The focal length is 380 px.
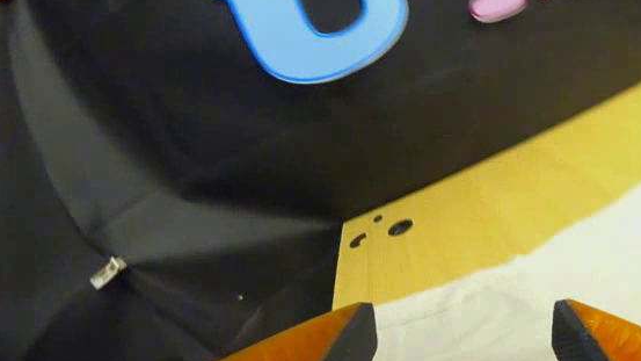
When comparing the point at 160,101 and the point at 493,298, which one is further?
the point at 160,101

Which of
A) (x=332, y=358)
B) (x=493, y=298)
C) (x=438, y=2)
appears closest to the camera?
(x=332, y=358)

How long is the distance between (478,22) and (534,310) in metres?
0.533

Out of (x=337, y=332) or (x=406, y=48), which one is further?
(x=406, y=48)

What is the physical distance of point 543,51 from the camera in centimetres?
55.1

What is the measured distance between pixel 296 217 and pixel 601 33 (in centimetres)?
77.2

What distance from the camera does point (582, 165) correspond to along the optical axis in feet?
1.704

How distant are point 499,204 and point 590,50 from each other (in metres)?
0.394

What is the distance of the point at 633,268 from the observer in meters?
0.289

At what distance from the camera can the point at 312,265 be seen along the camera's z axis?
834 mm

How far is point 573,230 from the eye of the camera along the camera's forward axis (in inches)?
16.21

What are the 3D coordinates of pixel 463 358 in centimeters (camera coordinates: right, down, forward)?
(13.8, 23.3, 35.5)

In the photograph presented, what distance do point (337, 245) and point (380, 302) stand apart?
325mm

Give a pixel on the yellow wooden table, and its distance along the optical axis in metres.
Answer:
(530, 181), 0.581 metres

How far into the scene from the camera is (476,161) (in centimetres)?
71.2

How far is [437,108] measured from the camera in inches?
25.43

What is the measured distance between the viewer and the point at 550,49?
545 millimetres

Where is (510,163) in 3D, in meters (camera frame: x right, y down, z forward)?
(0.378, -0.036, 0.671)
